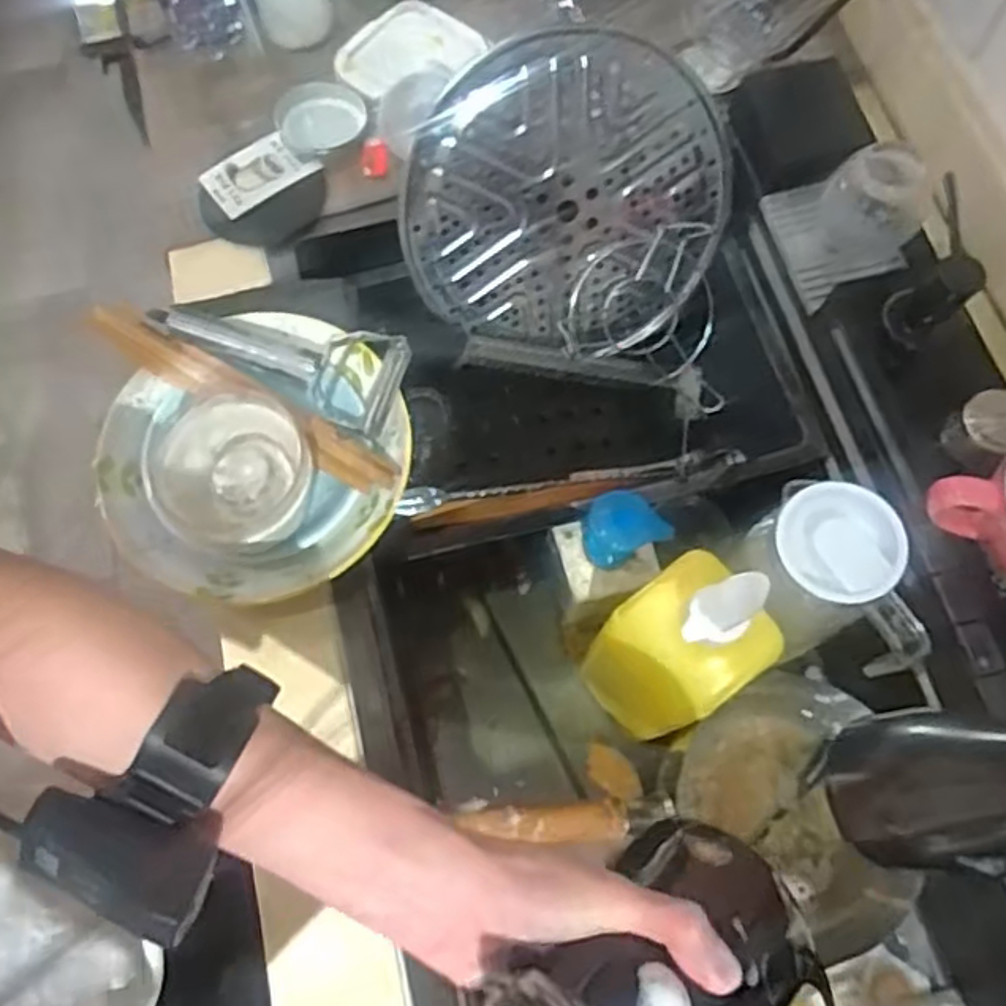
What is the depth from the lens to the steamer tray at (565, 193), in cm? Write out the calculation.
Edge pixels: (578, 26), (578, 359)
Physical size parallel to the image plane ≈ 25.0 cm
Apparent size = 359 - 26 = 333 px
Focal length ≈ 880 px
Distance = focal length × physical size / apparent size = 880 × 25.0 / 333 = 66.1 cm
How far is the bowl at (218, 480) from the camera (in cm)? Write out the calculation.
Edge pixels: (144, 471), (314, 471)
Physical size parallel to the image plane ≈ 9.9 cm
Apparent size = 314 - 144 = 170 px
Distance = focal length × physical size / apparent size = 880 × 9.9 / 170 = 51.2 cm
